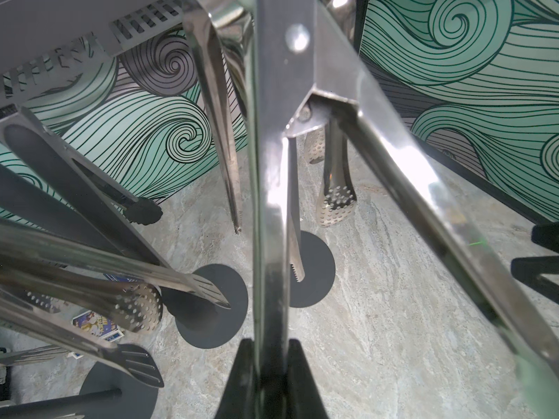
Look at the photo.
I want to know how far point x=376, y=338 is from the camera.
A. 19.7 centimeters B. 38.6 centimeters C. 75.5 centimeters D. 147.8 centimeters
B.
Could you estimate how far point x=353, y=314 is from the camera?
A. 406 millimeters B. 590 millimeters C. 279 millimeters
A.
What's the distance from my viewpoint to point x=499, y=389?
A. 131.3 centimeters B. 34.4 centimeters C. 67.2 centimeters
B.
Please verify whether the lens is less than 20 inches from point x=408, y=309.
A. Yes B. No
A.
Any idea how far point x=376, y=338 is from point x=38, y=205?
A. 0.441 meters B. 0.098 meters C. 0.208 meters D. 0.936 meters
A.
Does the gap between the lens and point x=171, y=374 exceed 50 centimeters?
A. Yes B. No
B.
